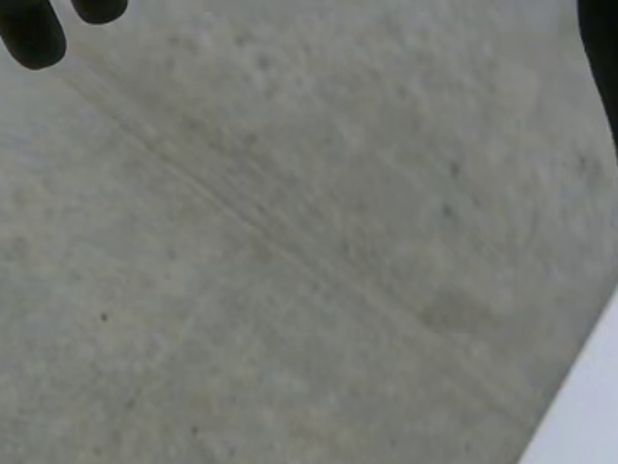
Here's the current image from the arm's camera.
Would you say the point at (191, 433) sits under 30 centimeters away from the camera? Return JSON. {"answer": false}
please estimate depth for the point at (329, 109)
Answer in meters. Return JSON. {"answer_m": 0.559}
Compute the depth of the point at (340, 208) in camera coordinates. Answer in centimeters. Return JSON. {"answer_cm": 54.0}
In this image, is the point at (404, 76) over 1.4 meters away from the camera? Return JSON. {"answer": false}
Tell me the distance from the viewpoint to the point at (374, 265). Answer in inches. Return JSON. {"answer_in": 21.0}
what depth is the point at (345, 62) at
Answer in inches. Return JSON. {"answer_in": 22.5}
